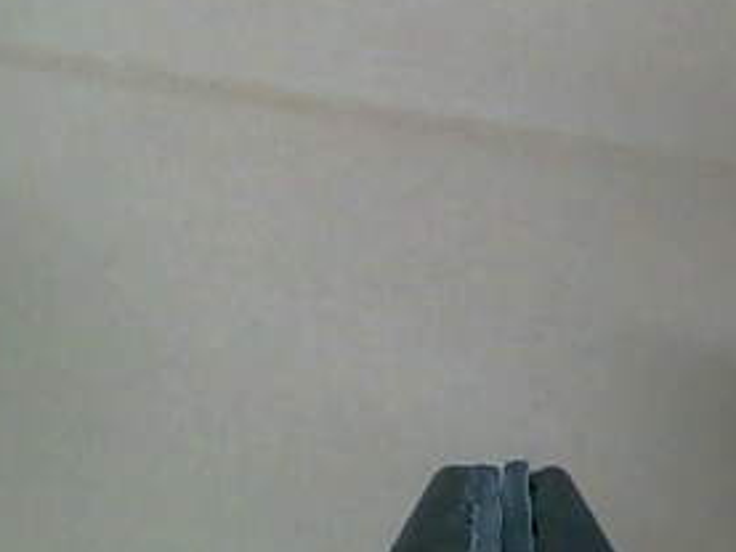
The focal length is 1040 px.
Question: I want to know how far the surface at <115, 394> is from the camera.
a) 6.3 centimetres b) 11.6 centimetres c) 21.4 centimetres d) 39.5 centimetres
Answer: c) 21.4 centimetres

Question: Could you check if the surface at <561, 500> is closer to the camera than 4.1 centimetres?
a) No b) Yes
Answer: a) No

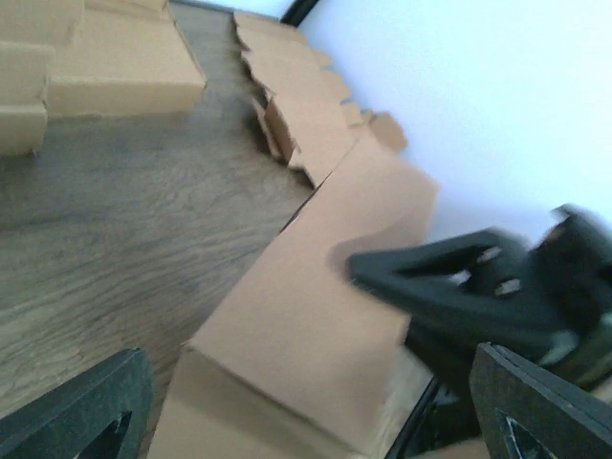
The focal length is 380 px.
Question: I want to know how far the surface at <181, 323> is from the camera.
a) 76.2 centimetres b) 36.6 centimetres
Answer: b) 36.6 centimetres

Question: Could you check if the surface at <41, 200> is closer to the camera than 20 centimetres?
a) No b) Yes
Answer: a) No

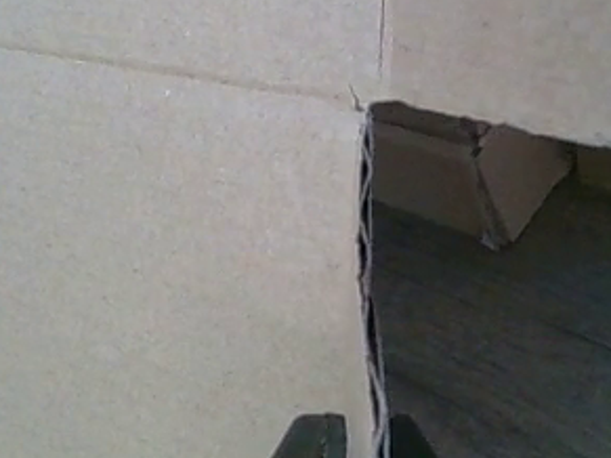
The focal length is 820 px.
Question: I want to know how far the surface at <517, 91> is from the camera.
a) 8.2 centimetres b) 4.5 centimetres
Answer: a) 8.2 centimetres

Question: Could you check if the surface at <53, 185> is closer to the camera than 25 centimetres?
a) No b) Yes
Answer: b) Yes

